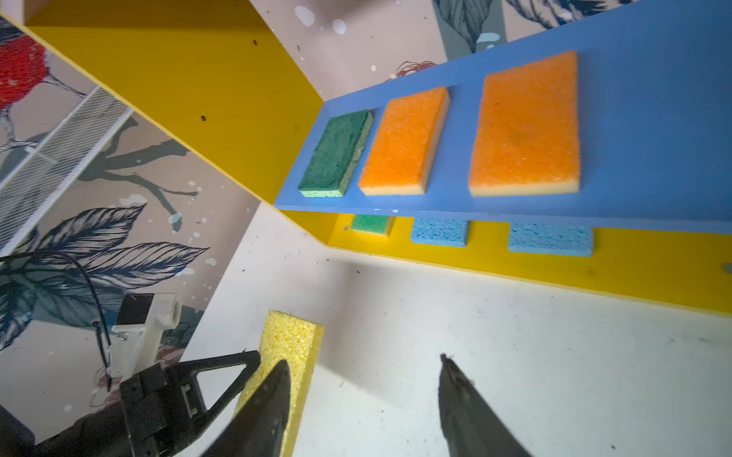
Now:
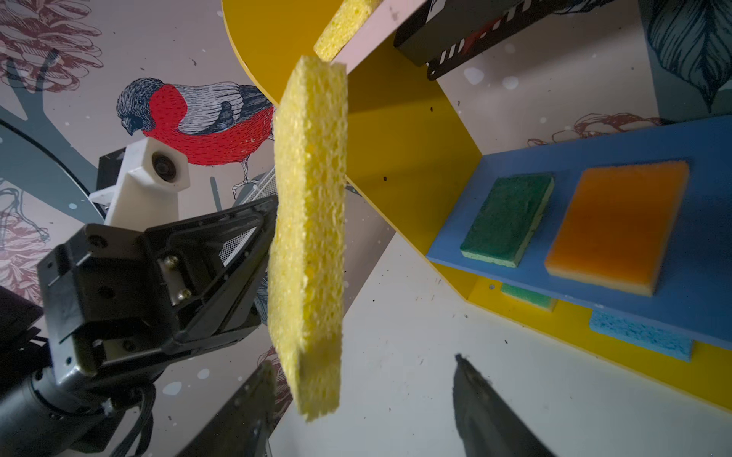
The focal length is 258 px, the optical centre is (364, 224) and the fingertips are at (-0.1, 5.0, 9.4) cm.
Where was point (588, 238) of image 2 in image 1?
[386, 156]
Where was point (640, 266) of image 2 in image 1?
[414, 170]
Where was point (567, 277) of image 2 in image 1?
[375, 193]
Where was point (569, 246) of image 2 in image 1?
[373, 166]
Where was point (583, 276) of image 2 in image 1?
[383, 189]
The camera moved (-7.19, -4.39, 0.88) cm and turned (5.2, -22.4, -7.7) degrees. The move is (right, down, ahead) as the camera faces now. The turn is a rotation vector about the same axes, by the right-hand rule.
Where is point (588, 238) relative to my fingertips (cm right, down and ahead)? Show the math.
In image 1: (386, 156)
Lens distortion: small
Corrected for the turn = (386, 156) rotated by (-5.2, 22.4, 7.7) degrees = (504, 185)
Shift in x = 504 - 588 = -84 px
Pixels from centre = 504 - 364 = 140 px
Depth = (focal length * move right - pixels from centre * move ahead) / shift = (258 * (-7.19) - 140 * 0.88) / (-84) = (-1855.02 - 123.2) / (-84) = -1978.22 / (-84) = 23.6 cm
Right of the camera = (x - centre x) * depth / focal length = (588 - 364) * 23.6 / 258 = 20.5 cm
Down from the camera = (y - centre y) * depth / focal length = (238 - 224) * 23.6 / 258 = 1.3 cm
From the fingertips = (right, down, depth) - fingertips = (20.5, 1.3, 23.6) - (-0.1, 5.0, 9.4) = (20.6, -3.7, 14.2) cm
Is that point where the fingertips would close? no
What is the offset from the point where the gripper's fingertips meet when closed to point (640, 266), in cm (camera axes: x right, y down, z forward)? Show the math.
In image 1: (414, 170)
Lens distortion: small
Corrected for the turn = (414, 170) rotated by (-5.2, 22.4, 7.7) degrees = (539, 203)
Shift in x = 539 - 640 = -101 px
Pixels from centre = 539 - 364 = 175 px
Depth = (focal length * move right - pixels from centre * move ahead) / shift = (258 * (-7.19) - 175 * 0.88) / (-101) = (-1855.02 - 154) / (-101) = -2009.02 / (-101) = 19.9 cm
Right of the camera: about 21.4 cm
Down from the camera: about 3.0 cm
From the fingertips = (right, down, depth) - fingertips = (21.4, 3.0, 19.9) - (-0.1, 5.0, 9.4) = (21.5, -2.0, 10.5) cm
Is that point where the fingertips would close? no
